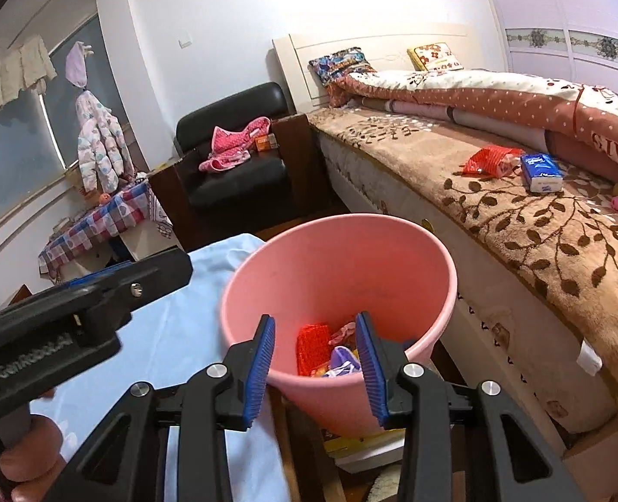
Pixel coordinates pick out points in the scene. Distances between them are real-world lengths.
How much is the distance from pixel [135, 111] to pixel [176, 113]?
1.1 feet or so.
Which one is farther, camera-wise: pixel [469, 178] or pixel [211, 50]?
Pixel [211, 50] is more distant.
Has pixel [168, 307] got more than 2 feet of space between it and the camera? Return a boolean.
False
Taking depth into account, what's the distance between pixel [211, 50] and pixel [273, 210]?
~4.5 feet
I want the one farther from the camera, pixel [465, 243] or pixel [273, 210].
Pixel [273, 210] is deeper.
